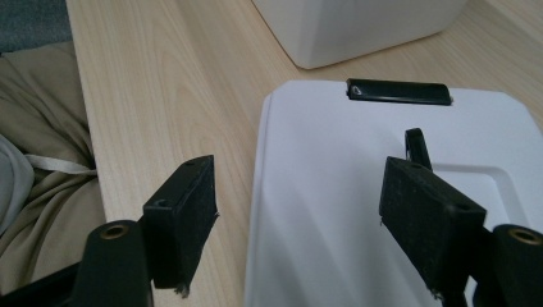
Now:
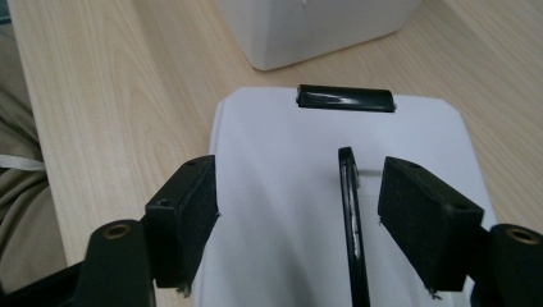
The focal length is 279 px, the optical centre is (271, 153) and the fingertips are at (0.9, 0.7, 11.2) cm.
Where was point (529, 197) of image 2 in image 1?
out of view
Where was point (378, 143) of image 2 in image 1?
[435, 137]
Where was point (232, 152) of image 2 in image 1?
[278, 145]
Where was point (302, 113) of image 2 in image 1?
[352, 105]
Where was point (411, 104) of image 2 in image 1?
[470, 97]
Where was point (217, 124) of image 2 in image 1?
[264, 117]
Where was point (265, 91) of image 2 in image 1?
[314, 84]
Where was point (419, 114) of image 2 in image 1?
[479, 107]
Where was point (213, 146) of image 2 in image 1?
[262, 138]
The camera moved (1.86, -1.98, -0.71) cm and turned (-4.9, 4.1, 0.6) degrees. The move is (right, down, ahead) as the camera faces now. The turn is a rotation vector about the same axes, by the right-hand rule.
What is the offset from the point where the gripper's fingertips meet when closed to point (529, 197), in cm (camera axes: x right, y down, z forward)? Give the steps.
Same point in image 1: out of view, so can't triangulate
Depth by eye ≈ 21.1 cm
Right of the camera ≈ 19.7 cm
Down from the camera ≈ 3.4 cm
From the fingertips = (right, down, depth) - fingertips = (19.7, 3.4, 21.1) - (0.9, 0.7, 11.2) = (18.8, 2.7, 9.9) cm
Is that point where the fingertips would close? no
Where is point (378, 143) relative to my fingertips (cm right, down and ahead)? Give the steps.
Same point in image 1: (435, 137)
Lens distortion: small
Without the rotation = (435, 137) rotated by (4.9, -4.1, -0.6) degrees = (410, 112)
Shift in x = 410 - 378 = 32 px
Pixels from centre = 410 - 271 = 139 px
Depth = (focal length * move right - pixels from centre * move ahead) / shift = (279 * 1.86 - 139 * (-0.71)) / 32 = (518.94 - (-98.69)) / 32 = 617.63 / 32 = 19.3 cm
Right of the camera = (x - centre x) * depth / focal length = (378 - 271) * 19.3 / 279 = 7.4 cm
Down from the camera = (y - centre y) * depth / focal length = (143 - 153) * 19.3 / 279 = -0.7 cm
From the fingertips = (right, down, depth) - fingertips = (7.4, -0.7, 19.3) - (0.9, 0.7, 11.2) = (6.5, -1.4, 8.1) cm
Is that point where the fingertips would close? no
